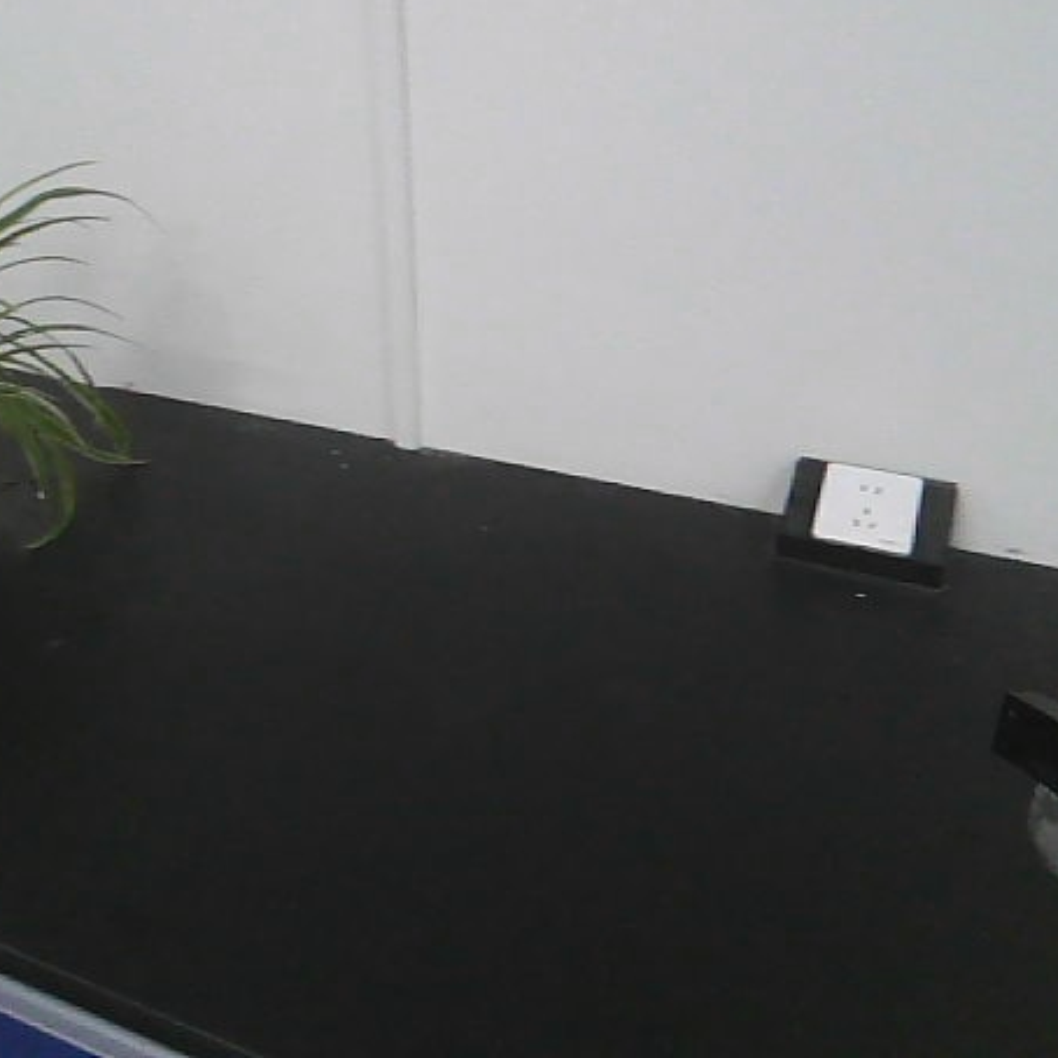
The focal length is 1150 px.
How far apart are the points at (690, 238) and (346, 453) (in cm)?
47.1
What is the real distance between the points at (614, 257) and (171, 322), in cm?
57.9
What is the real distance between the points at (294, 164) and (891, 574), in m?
0.750
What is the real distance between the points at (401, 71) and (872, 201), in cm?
47.5
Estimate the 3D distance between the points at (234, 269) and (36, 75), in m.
0.336
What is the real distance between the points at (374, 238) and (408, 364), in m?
0.141
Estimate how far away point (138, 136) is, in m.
1.322
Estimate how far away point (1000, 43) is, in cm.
93.7
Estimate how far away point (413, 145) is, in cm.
117.0
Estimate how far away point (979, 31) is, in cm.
94.1
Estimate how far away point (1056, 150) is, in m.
0.947
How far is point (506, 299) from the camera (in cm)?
120.7
